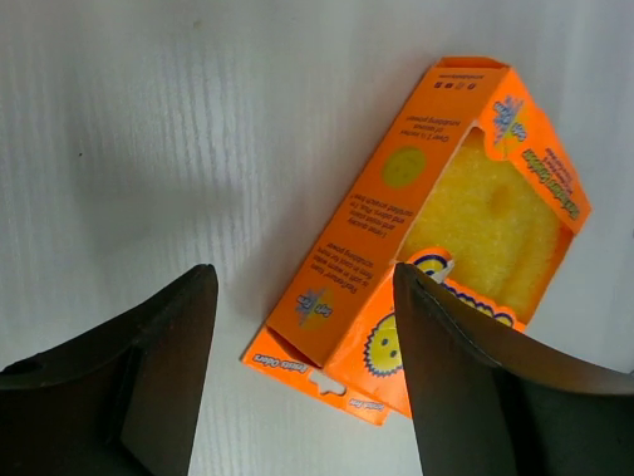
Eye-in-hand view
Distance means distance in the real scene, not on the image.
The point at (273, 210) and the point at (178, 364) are 8.8 centimetres apart.
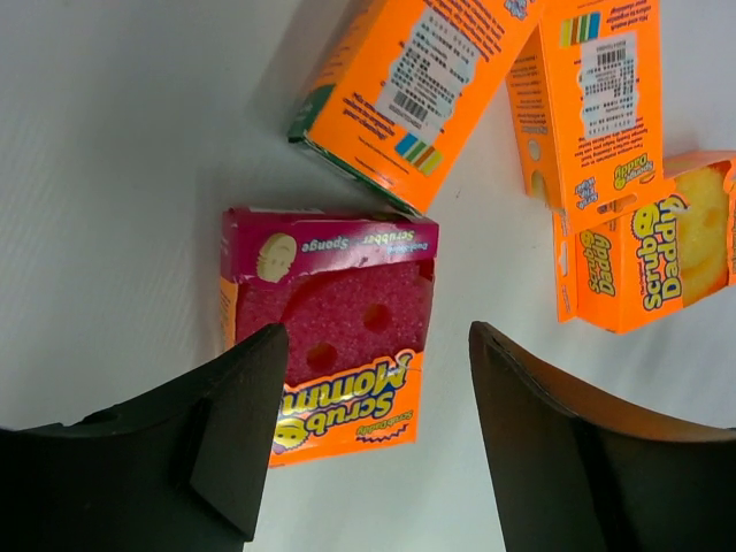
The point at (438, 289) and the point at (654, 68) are 17.0 centimetres apart.
